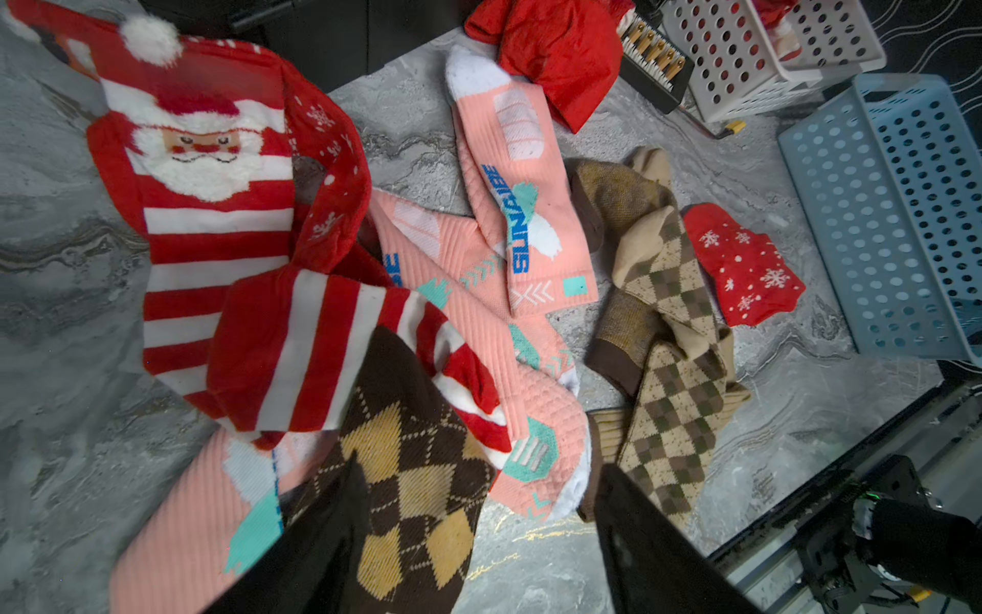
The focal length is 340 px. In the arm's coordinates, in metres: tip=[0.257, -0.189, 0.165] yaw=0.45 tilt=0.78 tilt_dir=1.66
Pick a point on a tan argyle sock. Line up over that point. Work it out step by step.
Tan argyle sock: at (427, 469)
Going straight down, the gripper lands at: (429, 440)
Gap right in the image ≈ 0.001 m
Gap up in the image ≈ -0.015 m
Image right, in the arm's axes = (cos(yaw), sin(yaw)) = (cos(0.45), sin(0.45)) = (0.900, 0.435)
Image up, in the arm's axes = (-sin(yaw), cos(yaw)) = (-0.435, 0.900)
Move = gap right · image right + gap up · image up = 0.001 · (0.900, 0.435) + (-0.015) · (-0.435, 0.900) = (0.007, -0.013) m
Target = tip + move = (0.257, -0.189) + (0.007, -0.013) = (0.264, -0.202) m
Distance to move = √(0.007² + (-0.013)²) = 0.015 m
Already lined up (within 0.02 m)? 0.015 < 0.02, so yes
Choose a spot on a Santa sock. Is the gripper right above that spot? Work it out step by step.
Santa sock: at (758, 288)
Going straight down, the gripper lands at: (429, 440)
Gap right in the image ≈ 0.331 m
Gap up in the image ≈ 0.110 m
Image right, in the arm's axes = (cos(yaw), sin(yaw)) = (cos(0.45), sin(0.45)) = (0.900, 0.435)
Image up, in the arm's axes = (-sin(yaw), cos(yaw)) = (-0.435, 0.900)
Move = gap right · image right + gap up · image up = 0.331 · (0.900, 0.435) + 0.110 · (-0.435, 0.900) = (0.250, 0.243) m
Target = tip + move = (0.257, -0.189) + (0.250, 0.243) = (0.507, 0.054) m
Distance to move = √(0.250² + 0.243²) = 0.349 m
Lined up (within 0.02 m)? 0.349 ≥ 0.02, so no
